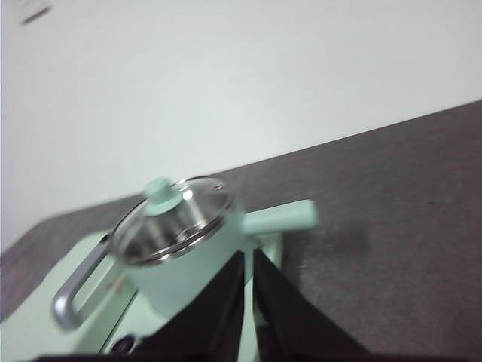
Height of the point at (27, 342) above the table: 9.0 centimeters.
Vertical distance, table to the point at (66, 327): 9.8 centimeters.
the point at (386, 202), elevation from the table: 0.0 centimeters.
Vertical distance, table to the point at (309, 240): 0.0 centimeters.
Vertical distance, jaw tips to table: 23.5 centimeters.
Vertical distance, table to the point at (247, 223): 11.4 centimeters.
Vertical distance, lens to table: 31.2 centimeters.
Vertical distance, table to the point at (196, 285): 9.3 centimeters.
